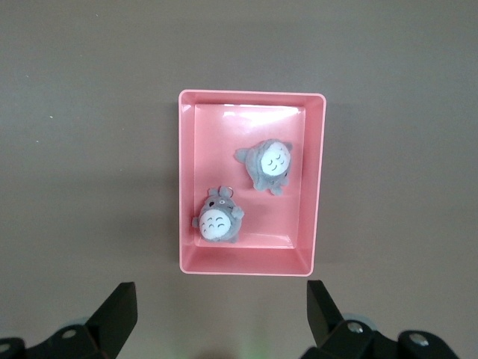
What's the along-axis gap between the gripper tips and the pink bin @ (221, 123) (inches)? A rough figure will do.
About 17 in
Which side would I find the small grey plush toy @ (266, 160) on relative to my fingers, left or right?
Right
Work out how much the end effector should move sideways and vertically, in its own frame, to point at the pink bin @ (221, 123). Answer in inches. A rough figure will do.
1 in to the left and 5 in up
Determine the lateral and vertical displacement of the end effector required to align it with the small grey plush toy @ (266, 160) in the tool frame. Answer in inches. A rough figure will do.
2 in to the right and 2 in up
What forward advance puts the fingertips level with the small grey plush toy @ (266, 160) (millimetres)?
About 356 mm
